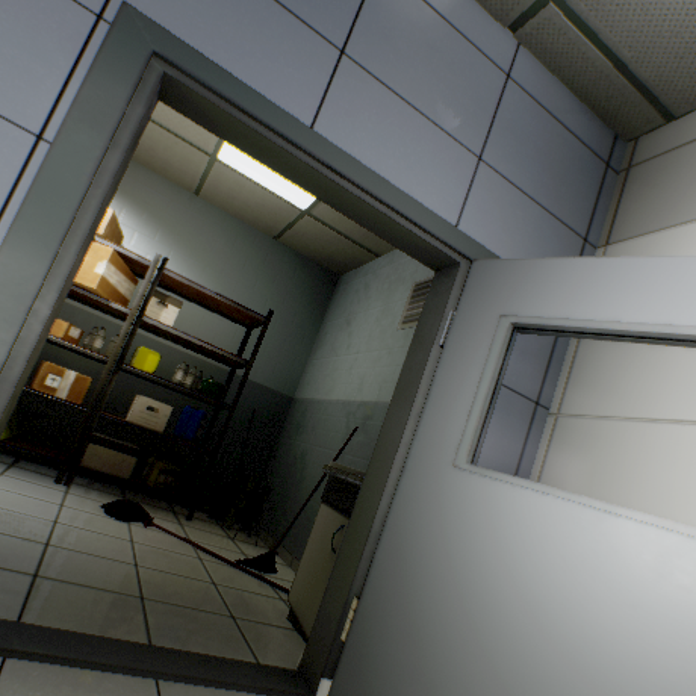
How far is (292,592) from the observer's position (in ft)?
9.05

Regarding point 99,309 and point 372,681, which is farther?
point 99,309

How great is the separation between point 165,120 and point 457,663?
15.1 ft

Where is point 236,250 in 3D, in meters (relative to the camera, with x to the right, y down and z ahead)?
(-1.32, -1.11, 5.75)

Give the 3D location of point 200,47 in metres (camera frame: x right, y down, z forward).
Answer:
(-0.56, -1.12, 1.92)

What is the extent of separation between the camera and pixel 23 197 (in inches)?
62.9

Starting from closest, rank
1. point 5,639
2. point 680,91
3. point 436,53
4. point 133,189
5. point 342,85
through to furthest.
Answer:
point 5,639
point 342,85
point 436,53
point 680,91
point 133,189

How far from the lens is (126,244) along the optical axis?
5.20 meters

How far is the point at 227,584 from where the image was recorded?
301 centimetres

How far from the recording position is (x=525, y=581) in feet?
5.31

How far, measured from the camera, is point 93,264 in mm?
4239

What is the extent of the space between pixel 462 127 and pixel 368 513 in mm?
1890

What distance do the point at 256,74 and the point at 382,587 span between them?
2106 millimetres

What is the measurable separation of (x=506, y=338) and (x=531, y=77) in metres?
1.54

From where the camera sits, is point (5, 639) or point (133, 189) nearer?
point (5, 639)

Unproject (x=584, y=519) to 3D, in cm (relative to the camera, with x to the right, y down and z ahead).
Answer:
(79, 58, 161)

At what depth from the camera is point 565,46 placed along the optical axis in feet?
8.62

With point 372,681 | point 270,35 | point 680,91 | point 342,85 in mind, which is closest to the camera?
point 372,681

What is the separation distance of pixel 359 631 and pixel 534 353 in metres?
1.63

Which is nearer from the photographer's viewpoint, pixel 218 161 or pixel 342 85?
pixel 342 85

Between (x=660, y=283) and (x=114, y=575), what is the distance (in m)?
2.85

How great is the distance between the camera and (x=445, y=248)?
2368 mm

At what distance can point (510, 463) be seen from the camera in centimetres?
247
